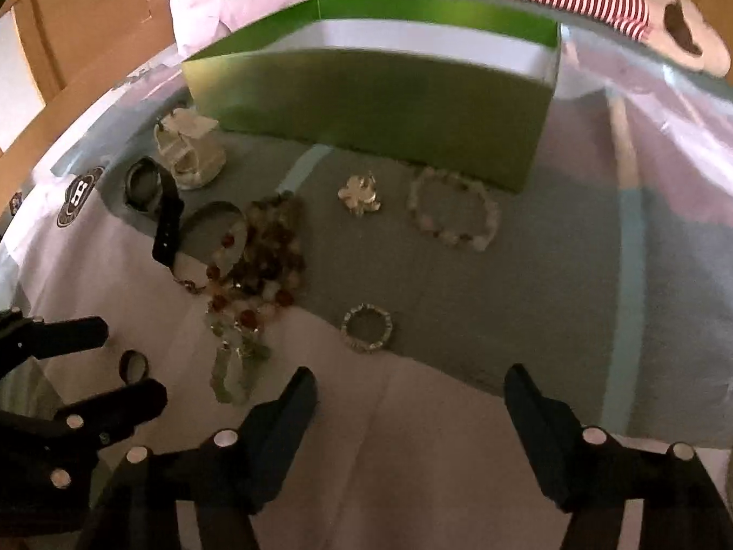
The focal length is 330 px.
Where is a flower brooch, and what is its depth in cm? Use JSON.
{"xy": [361, 192], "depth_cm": 17.0}
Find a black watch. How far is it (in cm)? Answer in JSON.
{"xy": [150, 192], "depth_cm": 19.1}
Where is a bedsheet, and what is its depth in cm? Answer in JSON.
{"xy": [658, 235], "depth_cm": 16.3}
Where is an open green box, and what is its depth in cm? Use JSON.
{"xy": [373, 94], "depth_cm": 16.1}
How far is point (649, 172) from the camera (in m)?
0.185
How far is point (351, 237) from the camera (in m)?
0.167
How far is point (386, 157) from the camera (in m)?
0.200
